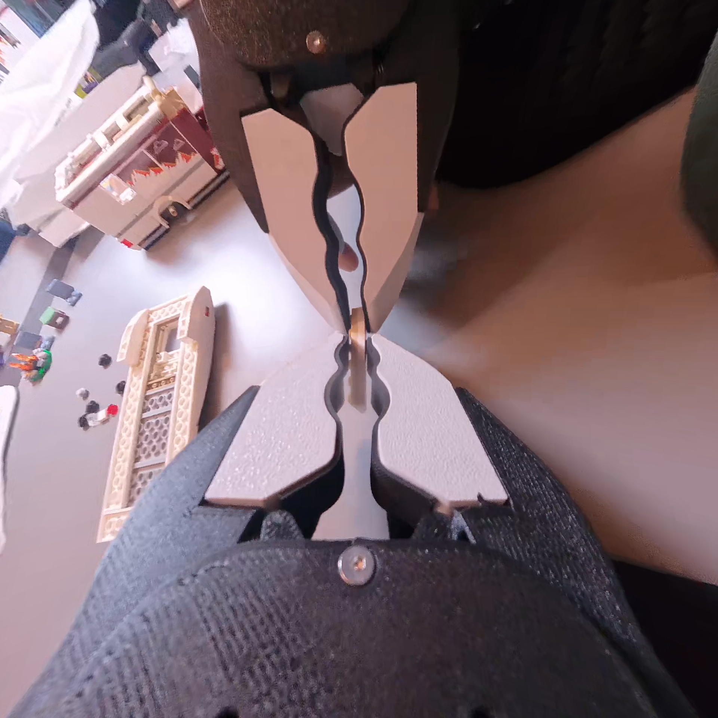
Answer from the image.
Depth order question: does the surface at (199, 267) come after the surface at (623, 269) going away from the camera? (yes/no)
yes
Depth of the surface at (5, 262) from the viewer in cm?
The depth is 44.0 cm.
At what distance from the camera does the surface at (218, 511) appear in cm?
The surface at (218, 511) sits about 6.2 cm away.
